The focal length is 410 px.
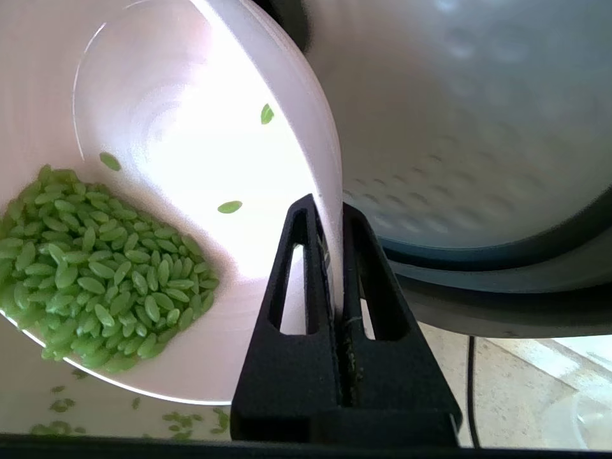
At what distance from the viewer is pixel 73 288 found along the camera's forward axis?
15.0 cm

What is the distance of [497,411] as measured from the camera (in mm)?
393

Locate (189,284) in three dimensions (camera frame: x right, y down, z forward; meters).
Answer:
(-0.048, 0.023, 0.167)

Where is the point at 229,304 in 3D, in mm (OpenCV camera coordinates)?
(-32, 32, 172)

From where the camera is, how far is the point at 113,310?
15.3 cm

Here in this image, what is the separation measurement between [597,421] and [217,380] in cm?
41.4

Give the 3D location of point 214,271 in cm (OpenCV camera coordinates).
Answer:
(-4.0, 1.8, 17.8)

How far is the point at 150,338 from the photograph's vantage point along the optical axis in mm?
157

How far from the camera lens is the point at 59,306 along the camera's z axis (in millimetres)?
146

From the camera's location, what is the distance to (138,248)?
16.4 cm

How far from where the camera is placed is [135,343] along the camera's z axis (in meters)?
0.155

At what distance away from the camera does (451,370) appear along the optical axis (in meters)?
0.403

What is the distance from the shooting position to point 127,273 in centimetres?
16.0
